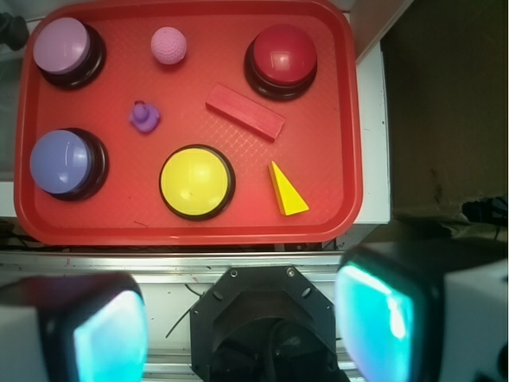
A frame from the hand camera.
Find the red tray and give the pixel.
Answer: (334, 206)
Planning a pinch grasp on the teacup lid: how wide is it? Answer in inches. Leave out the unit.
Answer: No teacup lid in this image.
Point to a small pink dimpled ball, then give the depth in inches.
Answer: (168, 44), 10.9 inches
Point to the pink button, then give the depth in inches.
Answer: (66, 50), 10.9 inches
